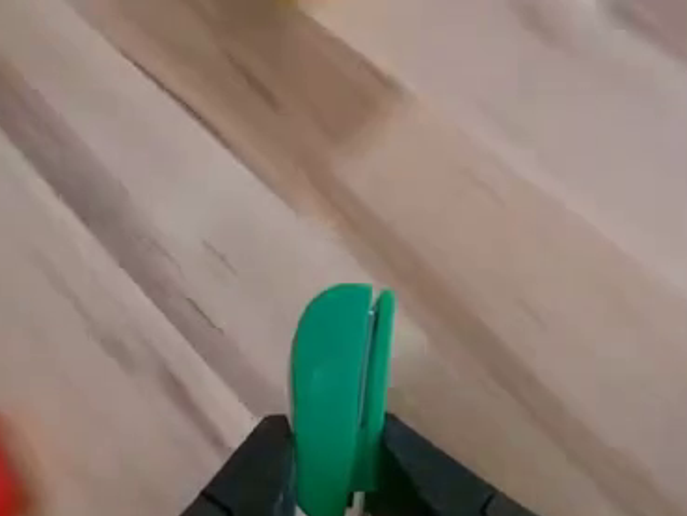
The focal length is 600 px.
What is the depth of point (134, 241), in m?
0.171
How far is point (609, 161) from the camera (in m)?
0.141
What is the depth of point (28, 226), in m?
0.182
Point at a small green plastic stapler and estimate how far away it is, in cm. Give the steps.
Pixel: (336, 420)
Edge pixels: (290, 399), (385, 407)
Size in pixels = √((385 − 290)² + (407 − 399)²) = 95 px
Real size ≈ 1.6 cm
Distance = focal length × real size ÷ size in pixels = 600 × 1.6 ÷ 95 = 10.1 cm
